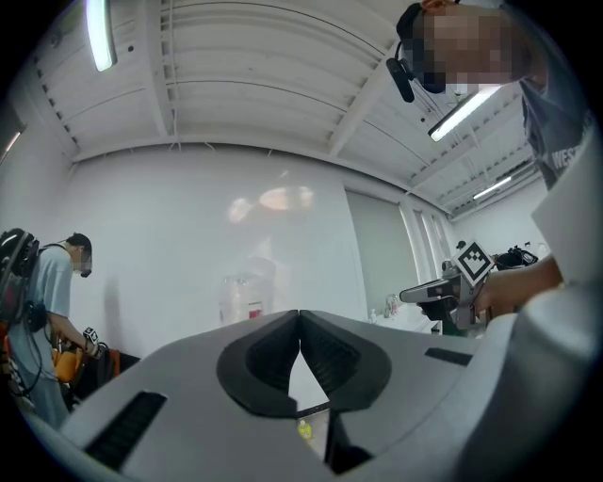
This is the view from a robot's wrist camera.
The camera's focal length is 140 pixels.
From the camera, how far is point [269, 283]?

1.03 meters

Who's closer to the camera, point [365, 202] or point [234, 200]?

point [234, 200]

Point [209, 149] is how far from the camera?

1.21 meters

From the camera, how far is point [417, 310]?

1.34 meters

What's the camera depth reading for point [254, 134]?

1.23 meters

From where this photo was taken, how far away is point [306, 201]?

1.38 meters

